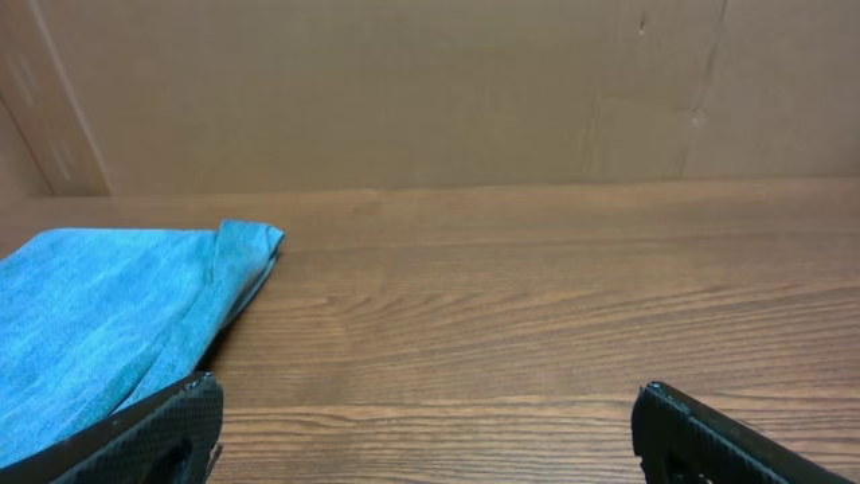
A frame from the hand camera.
Fingertips: closer than 70 cm to the denim at (93, 309)?
Answer:
Yes
